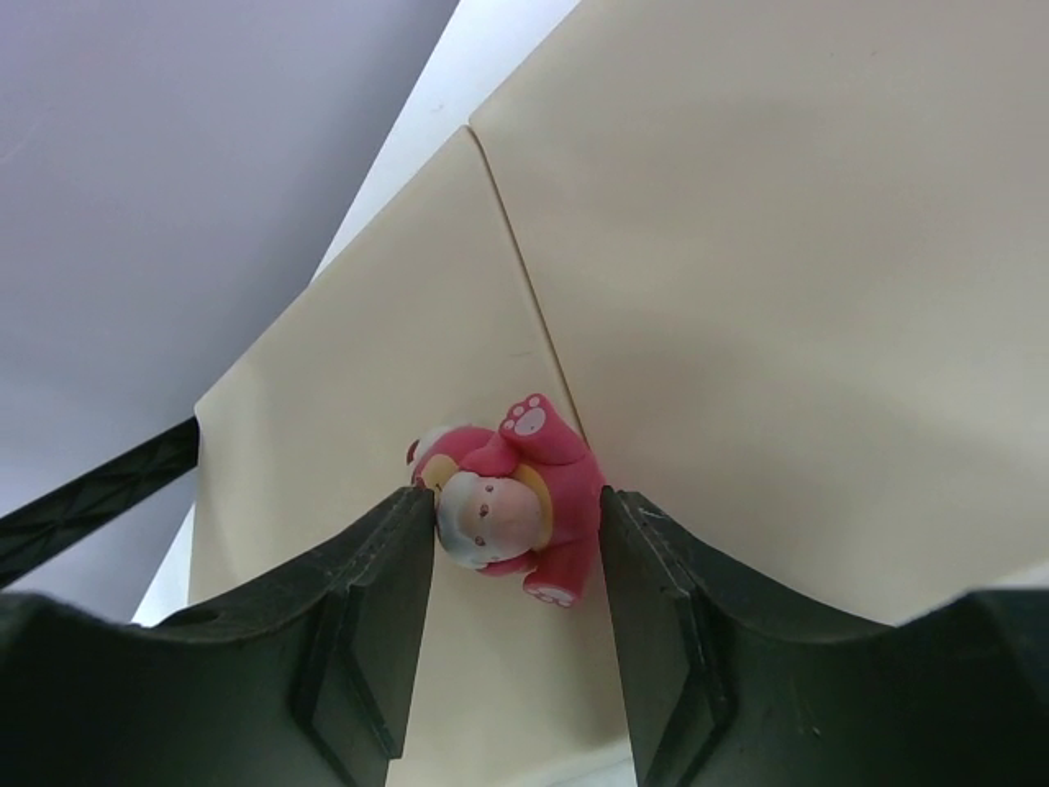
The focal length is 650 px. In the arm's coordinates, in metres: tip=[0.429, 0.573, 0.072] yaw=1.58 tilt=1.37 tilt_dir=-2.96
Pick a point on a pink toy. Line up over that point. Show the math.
Pink toy: at (518, 487)
Spot straight below the gripper: (508, 472)
Error right in the image ≈ 0.003 m
Error up in the image ≈ -0.004 m
Image right, in the arm's axes = (cos(yaw), sin(yaw)) = (cos(1.58), sin(1.58)) = (-0.009, 1.000)
Image up, in the arm's axes = (-sin(yaw), cos(yaw)) = (-1.000, -0.009)
Move = error right · image right + error up · image up = 0.003 · (-0.009, 1.000) + (-0.004) · (-1.000, -0.009) = (0.004, 0.003) m
New position = tip + move = (0.429, 0.573) + (0.004, 0.003) = (0.433, 0.576) m
Length of the move = √(0.004² + 0.003²) = 0.005 m
Lined up before the move (within 0.02 m)? 0.005 < 0.02, so yes
